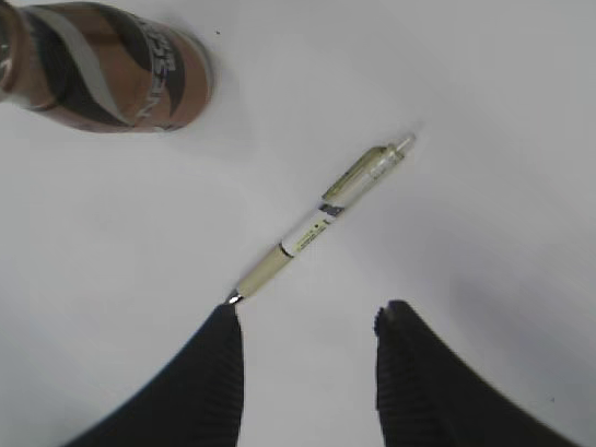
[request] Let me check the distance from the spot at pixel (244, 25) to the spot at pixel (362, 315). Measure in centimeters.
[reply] Roughly 17.7 cm.
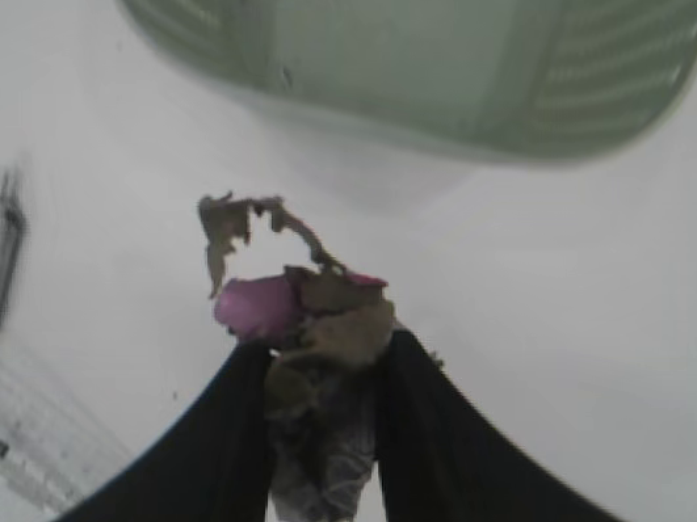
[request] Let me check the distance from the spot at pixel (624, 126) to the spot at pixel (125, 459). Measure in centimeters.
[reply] Roughly 21.2 cm.
